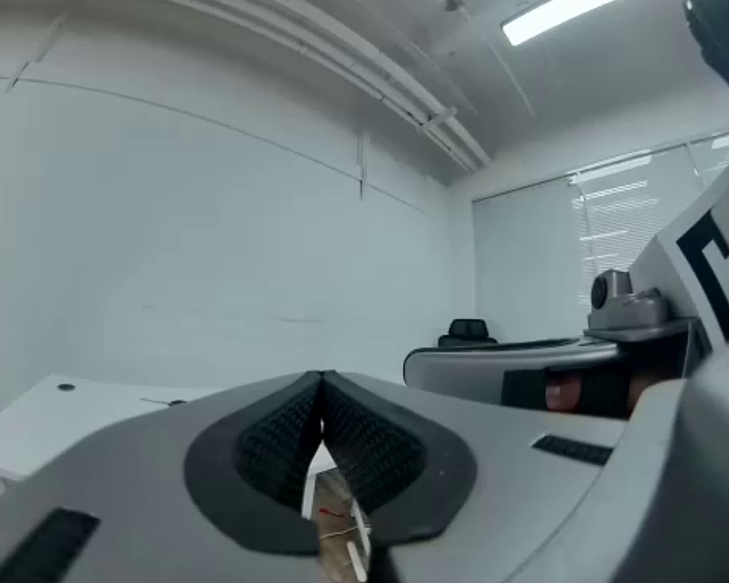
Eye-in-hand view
[request] If I'm looking through this camera, how far away is pixel [427, 81]? A rough figure will do.
[reply] About 1.8 meters.
[request] what is distance of pixel [176, 95] to the camera
A rough figure will do.
[reply] About 0.8 meters.
[request] depth of pixel [508, 242]
A rough figure will do.
[reply] About 2.1 meters.
[request] Is pixel [258, 149] nearer than 0.5 meters to the camera or not?
[reply] No.
[request] So how far is pixel [508, 242] from pixel [250, 367]? A rough figure will do.
[reply] About 2.4 meters.
